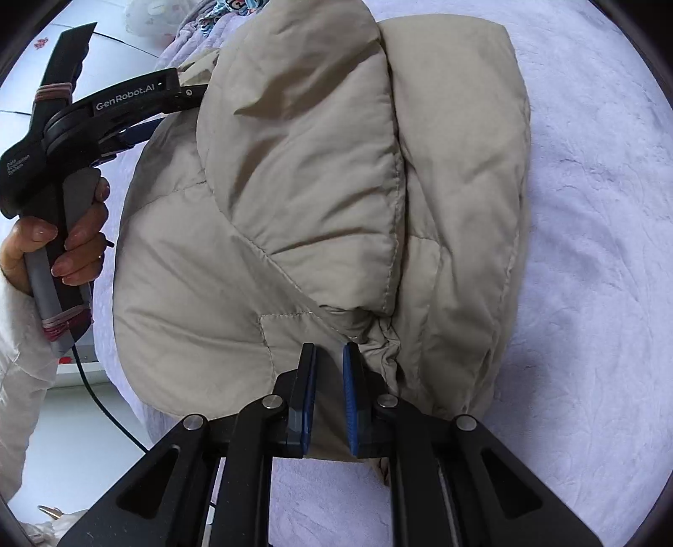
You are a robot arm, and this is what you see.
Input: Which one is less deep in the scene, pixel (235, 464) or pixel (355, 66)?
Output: pixel (235, 464)
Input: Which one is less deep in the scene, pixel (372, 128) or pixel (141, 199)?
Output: pixel (372, 128)
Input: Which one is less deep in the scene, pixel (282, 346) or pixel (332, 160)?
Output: pixel (332, 160)
